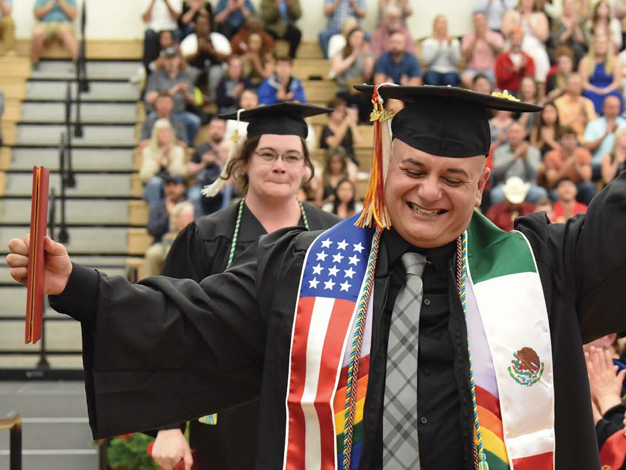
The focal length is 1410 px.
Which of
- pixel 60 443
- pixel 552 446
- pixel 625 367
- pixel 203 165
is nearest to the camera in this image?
pixel 552 446

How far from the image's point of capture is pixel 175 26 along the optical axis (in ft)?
57.6

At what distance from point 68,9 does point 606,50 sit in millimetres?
6776

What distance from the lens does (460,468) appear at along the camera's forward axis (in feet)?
12.1

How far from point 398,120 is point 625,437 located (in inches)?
122

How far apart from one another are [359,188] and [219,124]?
5.36 ft

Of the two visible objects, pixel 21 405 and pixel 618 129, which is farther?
pixel 618 129

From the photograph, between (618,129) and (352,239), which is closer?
(352,239)

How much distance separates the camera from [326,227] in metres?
5.96

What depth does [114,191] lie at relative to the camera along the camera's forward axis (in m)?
16.3

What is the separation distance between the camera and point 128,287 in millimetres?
3754

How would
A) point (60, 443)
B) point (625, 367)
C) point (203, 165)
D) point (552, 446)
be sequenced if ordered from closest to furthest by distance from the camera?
point (552, 446)
point (625, 367)
point (60, 443)
point (203, 165)

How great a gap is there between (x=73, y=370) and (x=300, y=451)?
30.6 ft

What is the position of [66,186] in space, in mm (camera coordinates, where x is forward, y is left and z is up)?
(16329, 2803, 555)

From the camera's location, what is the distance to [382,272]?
3839 millimetres

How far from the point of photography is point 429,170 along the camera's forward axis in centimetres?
376

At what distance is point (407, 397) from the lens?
12.1 ft

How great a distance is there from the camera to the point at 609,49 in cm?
1697

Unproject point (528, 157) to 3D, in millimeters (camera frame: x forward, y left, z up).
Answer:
(14554, -2233, 806)

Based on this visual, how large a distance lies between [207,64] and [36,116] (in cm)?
228

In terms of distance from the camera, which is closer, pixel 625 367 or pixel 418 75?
pixel 625 367

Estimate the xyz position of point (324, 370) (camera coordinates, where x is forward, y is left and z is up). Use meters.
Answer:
(3.67, -0.03, -0.35)

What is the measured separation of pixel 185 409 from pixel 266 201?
80.2 inches
